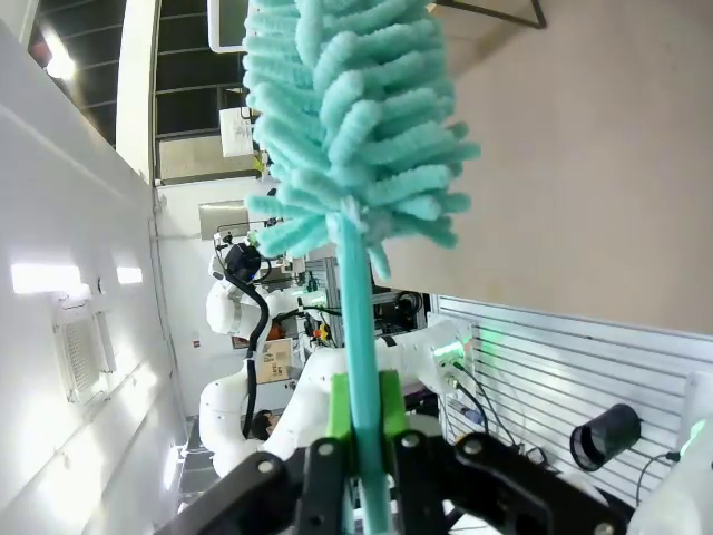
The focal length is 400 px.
straight-line distance the teal duster at (x=347, y=112) to point (x=54, y=404) - 2.9 metres
Euclidean distance point (x=162, y=330) to point (x=350, y=103) - 6.4 metres
the teal duster at (x=347, y=112) depth value - 0.1 metres
depth diff point (x=162, y=330) - point (x=482, y=118) - 5.1 metres
